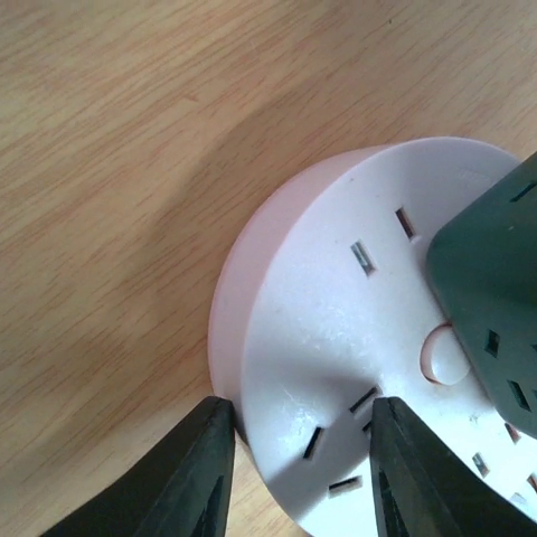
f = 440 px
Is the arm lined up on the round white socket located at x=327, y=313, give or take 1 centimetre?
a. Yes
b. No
b. No
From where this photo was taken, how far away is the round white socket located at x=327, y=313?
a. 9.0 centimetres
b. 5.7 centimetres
a. 9.0 centimetres
